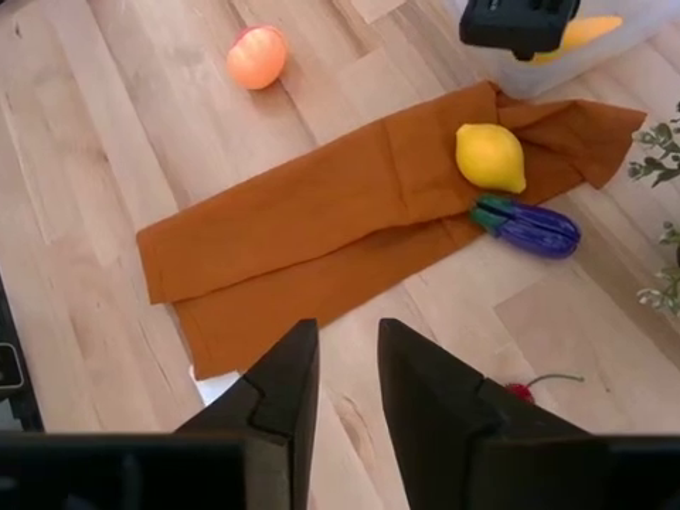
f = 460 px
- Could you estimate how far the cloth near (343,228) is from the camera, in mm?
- 368 millimetres, roughly.
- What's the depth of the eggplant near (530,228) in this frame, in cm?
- Somewhere near 33.0 centimetres.
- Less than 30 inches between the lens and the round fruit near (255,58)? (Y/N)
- Y
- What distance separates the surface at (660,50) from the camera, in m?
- The camera is 0.368 metres from the surface at (660,50).
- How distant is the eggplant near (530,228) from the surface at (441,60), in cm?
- Approximately 17.2 centimetres.
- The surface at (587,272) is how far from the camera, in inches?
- The camera is 13.4 inches from the surface at (587,272).
